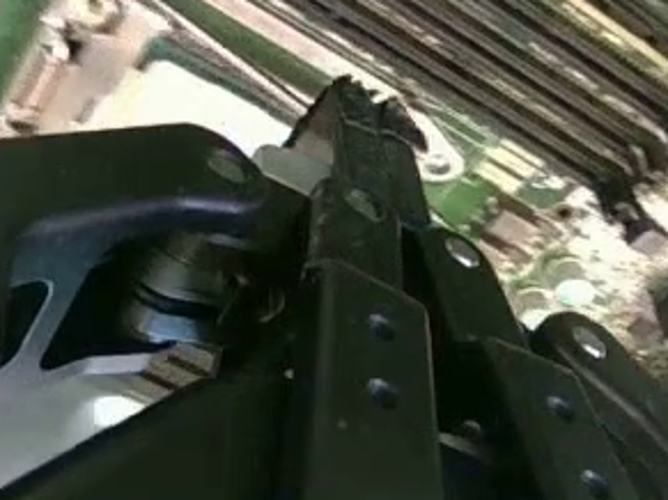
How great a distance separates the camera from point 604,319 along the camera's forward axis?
0.763 ft

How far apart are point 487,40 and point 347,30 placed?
1.09 inches

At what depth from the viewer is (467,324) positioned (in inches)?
4.26

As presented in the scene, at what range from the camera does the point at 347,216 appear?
0.114 metres

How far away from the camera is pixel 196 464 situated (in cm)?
7.5

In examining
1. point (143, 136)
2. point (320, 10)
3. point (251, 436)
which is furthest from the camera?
point (320, 10)

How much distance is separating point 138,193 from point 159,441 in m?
0.031

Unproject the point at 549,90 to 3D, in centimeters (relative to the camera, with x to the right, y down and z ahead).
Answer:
(4.4, -3.3, 18.7)

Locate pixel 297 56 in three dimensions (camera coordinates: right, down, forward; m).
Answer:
(-0.008, -0.040, 0.184)

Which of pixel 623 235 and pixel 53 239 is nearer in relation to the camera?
pixel 53 239

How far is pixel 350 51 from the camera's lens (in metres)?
0.185

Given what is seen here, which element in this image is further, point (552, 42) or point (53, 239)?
point (552, 42)

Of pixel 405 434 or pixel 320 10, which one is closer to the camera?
pixel 405 434

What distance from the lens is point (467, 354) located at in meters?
0.103

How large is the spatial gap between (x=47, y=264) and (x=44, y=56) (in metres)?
0.108

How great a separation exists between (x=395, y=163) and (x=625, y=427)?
5.3cm

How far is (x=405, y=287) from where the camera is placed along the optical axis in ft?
0.389

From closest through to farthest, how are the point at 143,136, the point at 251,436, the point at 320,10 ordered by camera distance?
the point at 251,436
the point at 143,136
the point at 320,10

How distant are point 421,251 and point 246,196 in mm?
26

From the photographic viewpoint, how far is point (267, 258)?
0.111 meters

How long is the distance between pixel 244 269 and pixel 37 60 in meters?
0.099

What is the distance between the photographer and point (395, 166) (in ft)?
0.459

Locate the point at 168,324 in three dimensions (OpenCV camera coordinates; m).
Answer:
(-0.020, 0.009, 0.108)
